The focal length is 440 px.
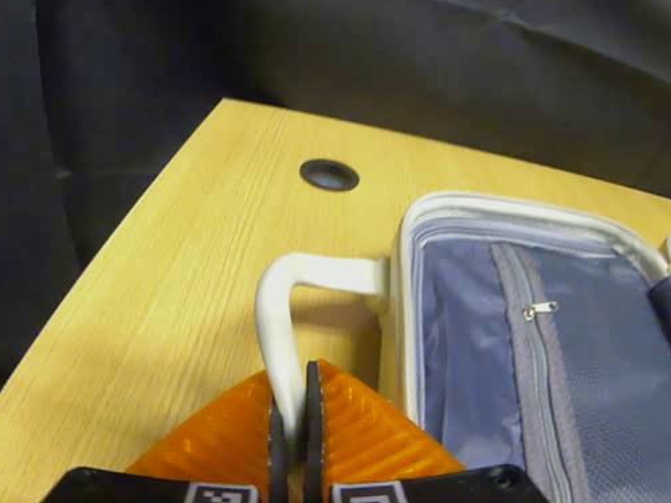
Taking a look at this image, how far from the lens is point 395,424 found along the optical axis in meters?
0.11

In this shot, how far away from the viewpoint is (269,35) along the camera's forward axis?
0.39 m

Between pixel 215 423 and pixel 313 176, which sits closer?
pixel 215 423

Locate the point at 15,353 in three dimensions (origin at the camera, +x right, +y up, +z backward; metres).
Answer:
(-0.463, -0.196, -0.487)

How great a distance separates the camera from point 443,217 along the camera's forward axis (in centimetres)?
23.3

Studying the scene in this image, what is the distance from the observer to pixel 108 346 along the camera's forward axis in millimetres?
177

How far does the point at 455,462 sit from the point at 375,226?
237 mm

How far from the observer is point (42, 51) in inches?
13.24

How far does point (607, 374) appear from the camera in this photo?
18.2cm

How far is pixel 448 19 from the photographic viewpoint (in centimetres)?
37.3

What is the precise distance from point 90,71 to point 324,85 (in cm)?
27.8

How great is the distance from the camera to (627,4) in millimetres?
329

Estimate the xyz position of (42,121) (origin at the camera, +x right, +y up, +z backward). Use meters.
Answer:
(-0.327, 0.153, -0.371)

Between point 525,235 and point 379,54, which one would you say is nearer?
point 525,235

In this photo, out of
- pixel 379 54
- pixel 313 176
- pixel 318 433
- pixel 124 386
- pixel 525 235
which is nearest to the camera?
pixel 318 433

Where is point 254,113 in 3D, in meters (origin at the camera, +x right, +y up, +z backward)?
(-0.087, 0.166, -0.427)

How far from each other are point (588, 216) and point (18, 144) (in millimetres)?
546

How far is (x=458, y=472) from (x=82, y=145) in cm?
54.2

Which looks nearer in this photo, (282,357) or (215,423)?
(215,423)

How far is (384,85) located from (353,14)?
0.10 meters

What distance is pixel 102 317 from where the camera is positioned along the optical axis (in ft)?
0.62

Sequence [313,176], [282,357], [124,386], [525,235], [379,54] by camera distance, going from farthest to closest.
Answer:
[379,54] → [313,176] → [525,235] → [124,386] → [282,357]

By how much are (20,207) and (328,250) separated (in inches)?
15.27
